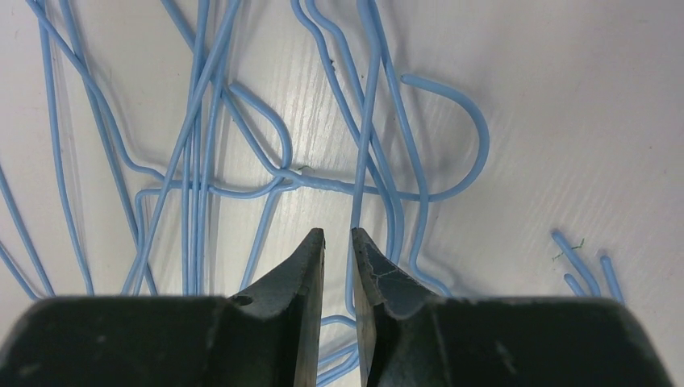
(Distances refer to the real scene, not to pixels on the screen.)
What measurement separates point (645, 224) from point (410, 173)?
0.338 ft

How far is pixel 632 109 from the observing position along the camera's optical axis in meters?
0.136

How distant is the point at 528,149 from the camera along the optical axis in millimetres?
151

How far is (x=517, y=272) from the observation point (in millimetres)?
173

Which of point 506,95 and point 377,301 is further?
point 506,95

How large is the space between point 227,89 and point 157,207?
0.297 feet

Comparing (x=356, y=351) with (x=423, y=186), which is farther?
(x=356, y=351)

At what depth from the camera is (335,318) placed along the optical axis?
8.38 inches

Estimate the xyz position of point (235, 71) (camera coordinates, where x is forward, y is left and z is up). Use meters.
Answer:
(0.173, 0.052, 0.061)

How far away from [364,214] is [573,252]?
3.87 inches

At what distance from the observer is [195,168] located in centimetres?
19.9

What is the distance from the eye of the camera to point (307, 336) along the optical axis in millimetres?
76

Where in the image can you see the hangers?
[323,184]

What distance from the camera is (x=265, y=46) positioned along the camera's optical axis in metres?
0.164

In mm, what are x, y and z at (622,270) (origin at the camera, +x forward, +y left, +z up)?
(159, -130, -35)

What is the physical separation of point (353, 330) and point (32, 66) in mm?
248

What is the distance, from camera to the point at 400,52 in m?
0.150

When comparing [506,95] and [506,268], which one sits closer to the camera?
[506,95]
